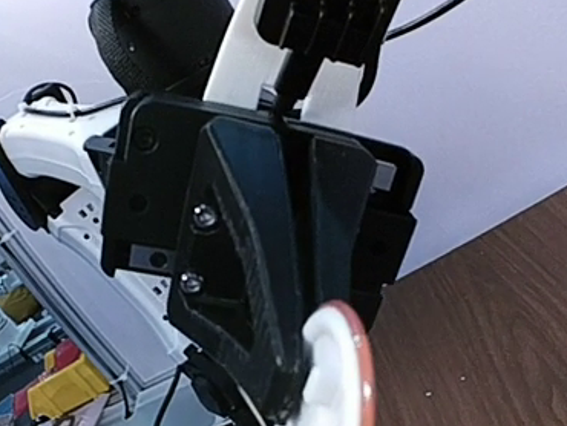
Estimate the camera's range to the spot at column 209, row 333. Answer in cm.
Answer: In camera coordinates, the spot at column 209, row 333 has a depth of 13.7 cm.
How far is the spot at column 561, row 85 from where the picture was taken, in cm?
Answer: Along the camera's viewing axis, the spot at column 561, row 85 is 62.3 cm out.
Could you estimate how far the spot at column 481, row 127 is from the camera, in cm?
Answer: Measured from the camera, the spot at column 481, row 127 is 64.0 cm away.
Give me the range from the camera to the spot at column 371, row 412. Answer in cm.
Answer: The camera sees the spot at column 371, row 412 at a depth of 6.7 cm.
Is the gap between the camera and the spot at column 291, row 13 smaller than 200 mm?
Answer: yep
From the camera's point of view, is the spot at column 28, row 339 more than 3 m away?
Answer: nope
